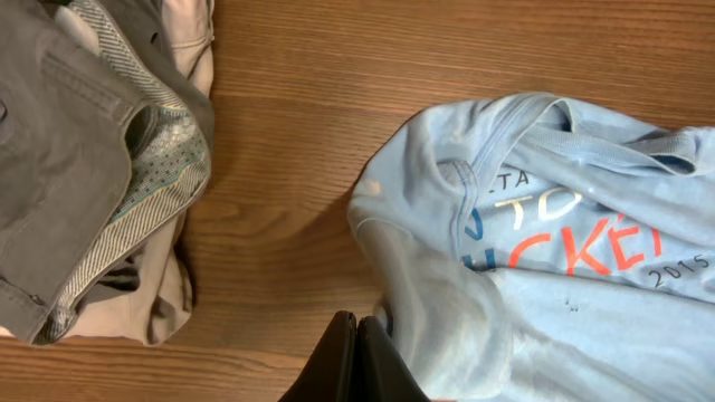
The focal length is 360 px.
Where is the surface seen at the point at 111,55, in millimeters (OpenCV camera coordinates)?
(-126, -75, 183)

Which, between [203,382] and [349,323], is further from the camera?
[203,382]

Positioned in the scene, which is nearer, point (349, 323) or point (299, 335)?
point (349, 323)

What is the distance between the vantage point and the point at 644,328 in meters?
0.326

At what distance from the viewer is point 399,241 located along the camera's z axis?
0.944ft

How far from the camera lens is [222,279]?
301mm

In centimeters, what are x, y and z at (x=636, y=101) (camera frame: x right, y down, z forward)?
(24.3, -8.8, 31.5)

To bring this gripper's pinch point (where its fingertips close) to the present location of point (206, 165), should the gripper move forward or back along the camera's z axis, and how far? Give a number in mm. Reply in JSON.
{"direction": "forward", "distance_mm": 116}

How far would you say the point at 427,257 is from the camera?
288mm

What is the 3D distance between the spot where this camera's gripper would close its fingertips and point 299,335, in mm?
232

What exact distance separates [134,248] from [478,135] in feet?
0.848

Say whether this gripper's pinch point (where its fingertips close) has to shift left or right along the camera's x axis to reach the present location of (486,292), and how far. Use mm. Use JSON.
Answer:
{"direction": "right", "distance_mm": 104}

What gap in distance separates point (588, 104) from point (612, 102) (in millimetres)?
27

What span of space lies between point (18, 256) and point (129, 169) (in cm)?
9.4

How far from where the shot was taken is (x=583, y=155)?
30.8 cm

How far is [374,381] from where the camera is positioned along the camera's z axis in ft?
0.198

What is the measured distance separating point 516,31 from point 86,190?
1.099ft

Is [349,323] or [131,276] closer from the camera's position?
[349,323]

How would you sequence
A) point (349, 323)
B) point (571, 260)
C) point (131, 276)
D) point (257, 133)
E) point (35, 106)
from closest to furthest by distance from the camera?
point (349, 323) → point (35, 106) → point (131, 276) → point (257, 133) → point (571, 260)

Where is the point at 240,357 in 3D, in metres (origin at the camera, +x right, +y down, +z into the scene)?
(-0.100, 0.132, 0.306)

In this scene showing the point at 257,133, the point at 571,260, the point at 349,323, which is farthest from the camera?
the point at 571,260

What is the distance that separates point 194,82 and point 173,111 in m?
0.064

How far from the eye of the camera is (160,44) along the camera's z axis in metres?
0.229

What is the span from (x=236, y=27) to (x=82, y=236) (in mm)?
192

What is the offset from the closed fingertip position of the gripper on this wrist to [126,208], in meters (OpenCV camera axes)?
(-0.136, -0.030, 0.117)

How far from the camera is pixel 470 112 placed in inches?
11.90

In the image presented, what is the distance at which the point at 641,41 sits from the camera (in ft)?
1.024
